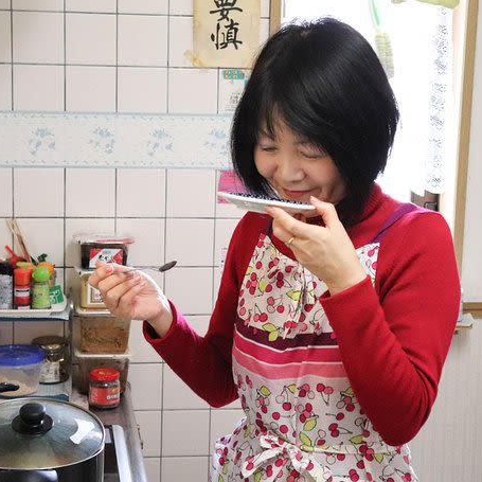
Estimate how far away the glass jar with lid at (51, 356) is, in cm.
221.9
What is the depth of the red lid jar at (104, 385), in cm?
211.5
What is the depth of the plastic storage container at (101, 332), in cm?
224.2
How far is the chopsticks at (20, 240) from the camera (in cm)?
226.6
